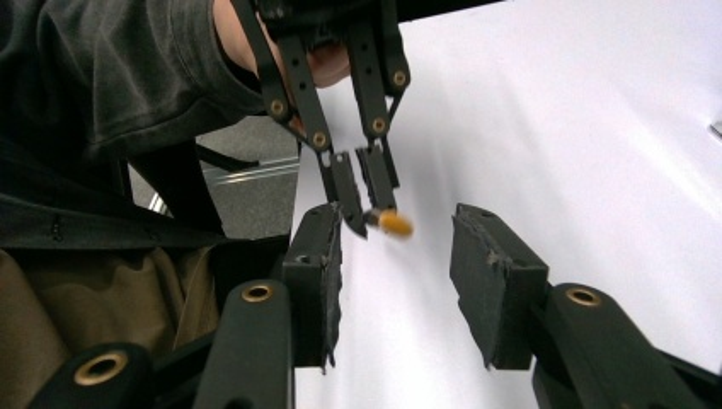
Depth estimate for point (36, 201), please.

around 0.306 m

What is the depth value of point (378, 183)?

around 0.167 m

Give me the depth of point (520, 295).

around 0.072 m

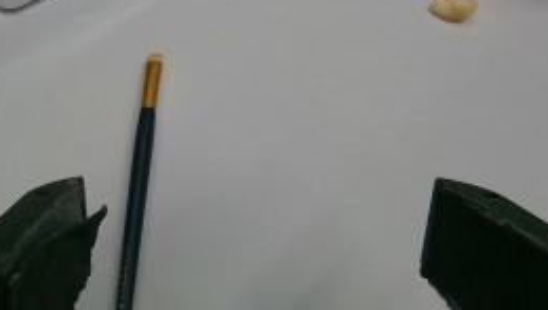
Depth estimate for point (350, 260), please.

around 0.183 m

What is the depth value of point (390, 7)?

around 0.313 m

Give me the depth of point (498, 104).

around 0.264 m

